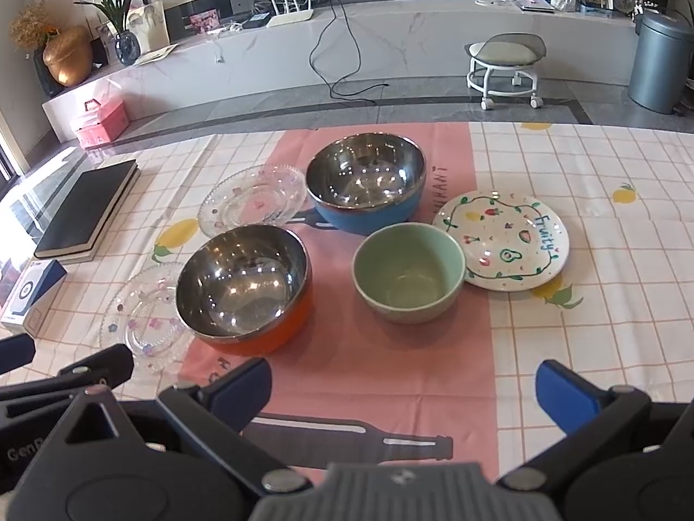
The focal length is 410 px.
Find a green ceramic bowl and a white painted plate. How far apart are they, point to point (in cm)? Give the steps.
Green ceramic bowl: pixel (408, 272), depth ≈ 40.2 cm
White painted plate: pixel (501, 239), depth ≈ 43.3 cm
Difference in the image plane ≈ 10.6 cm
Depth difference = 43.3 - 40.2 = 3.1 cm
Total distance = √(difference in the image plane² + depth difference²) = √(10.6² + 3.1²) = 11.0 cm
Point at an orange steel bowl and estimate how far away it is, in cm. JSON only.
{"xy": [244, 283], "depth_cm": 37.7}
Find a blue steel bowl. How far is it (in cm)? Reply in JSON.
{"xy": [365, 181], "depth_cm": 45.4}
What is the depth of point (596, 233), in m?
0.44
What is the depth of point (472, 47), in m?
1.40
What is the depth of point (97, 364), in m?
0.12
